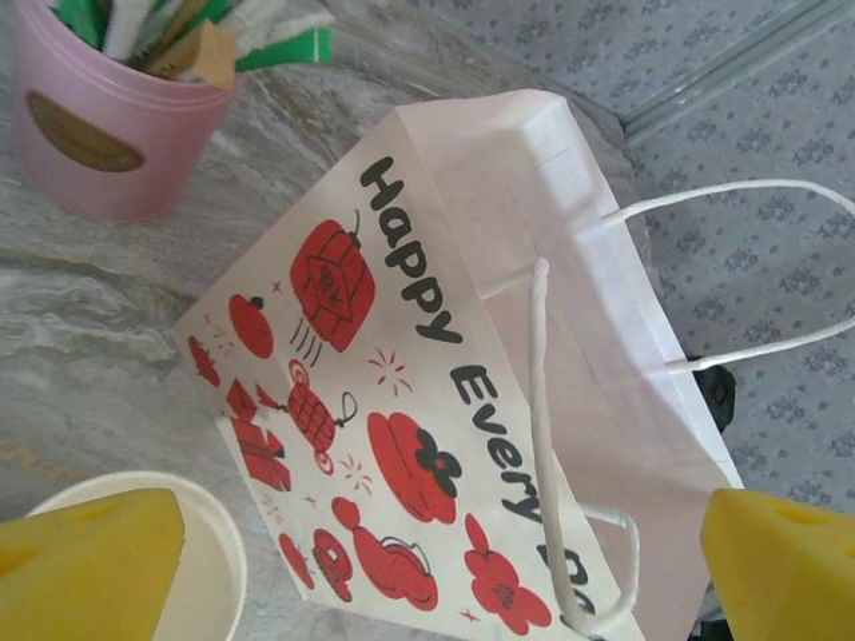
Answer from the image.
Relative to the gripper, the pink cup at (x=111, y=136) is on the left.
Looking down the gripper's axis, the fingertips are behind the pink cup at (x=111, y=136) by 8.4 in.
